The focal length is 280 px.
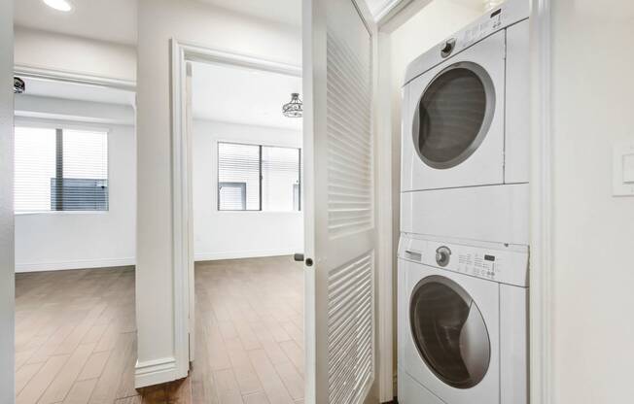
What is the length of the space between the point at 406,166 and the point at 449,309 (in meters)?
0.66

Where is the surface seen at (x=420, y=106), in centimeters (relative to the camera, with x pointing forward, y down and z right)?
(132, -45, 48)

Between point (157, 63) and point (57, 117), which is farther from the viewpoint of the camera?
point (57, 117)

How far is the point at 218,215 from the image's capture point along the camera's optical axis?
5.55 meters

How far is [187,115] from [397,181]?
1.46m

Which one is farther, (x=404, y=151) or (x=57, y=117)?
(x=57, y=117)

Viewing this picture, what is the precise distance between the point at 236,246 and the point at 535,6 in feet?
18.1

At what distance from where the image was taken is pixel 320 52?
1.02 m

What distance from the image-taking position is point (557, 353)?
2.75ft

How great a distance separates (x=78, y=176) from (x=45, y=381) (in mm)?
4032

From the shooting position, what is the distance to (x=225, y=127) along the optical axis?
18.3ft

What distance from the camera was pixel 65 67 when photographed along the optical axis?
231 cm

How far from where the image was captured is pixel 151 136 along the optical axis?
1.76 metres

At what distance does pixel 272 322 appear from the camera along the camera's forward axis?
2688mm

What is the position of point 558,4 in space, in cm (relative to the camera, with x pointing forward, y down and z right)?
(83, -58, 71)

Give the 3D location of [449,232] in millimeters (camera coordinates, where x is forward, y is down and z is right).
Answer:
(1154, 126, 545)

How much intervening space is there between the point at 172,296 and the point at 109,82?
1.96 metres

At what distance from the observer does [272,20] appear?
6.71 ft

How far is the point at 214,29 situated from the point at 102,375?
7.87ft

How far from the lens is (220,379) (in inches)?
70.9

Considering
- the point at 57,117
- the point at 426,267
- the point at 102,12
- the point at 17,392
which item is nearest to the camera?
the point at 426,267

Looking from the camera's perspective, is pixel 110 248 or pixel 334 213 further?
pixel 110 248

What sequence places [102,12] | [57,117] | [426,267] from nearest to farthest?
[426,267]
[102,12]
[57,117]
